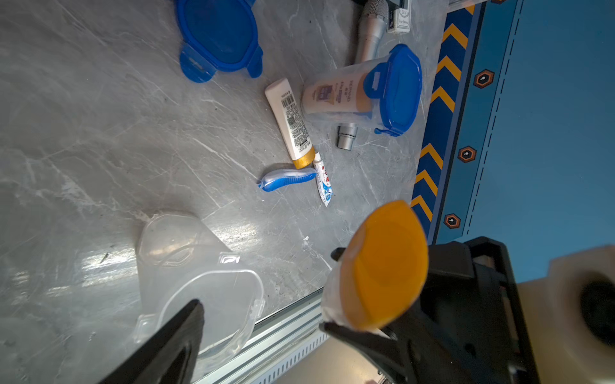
> State the up/down offset of the white bottle located at x=278, y=92 from the gripper's pointing line in the gripper's frame.
7 cm up
> How much farther forward along the tool axis is the blue lid located at x=396, y=77 than the fingertips?
roughly 19 cm
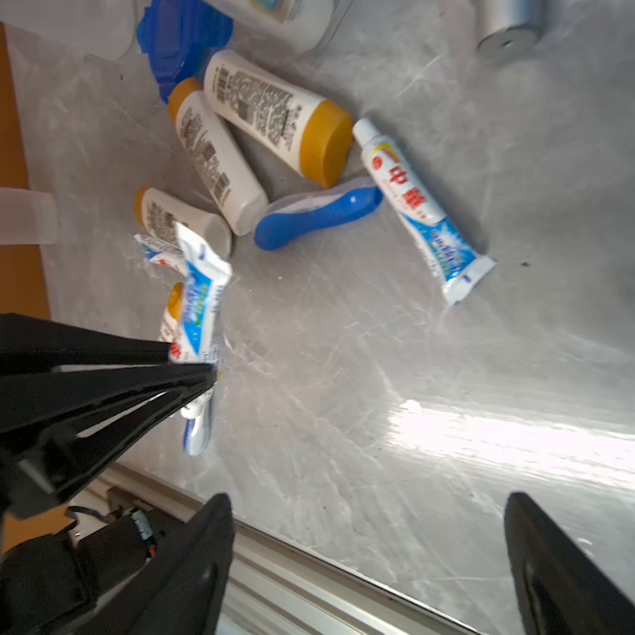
> State the up/down offset of the blue lid located at x=183, y=29 from the gripper's pointing line in the gripper's frame.
14 cm up
> How much farther forward along the tool axis is the blue lid located at x=183, y=29 than the fingertips?
roughly 27 cm
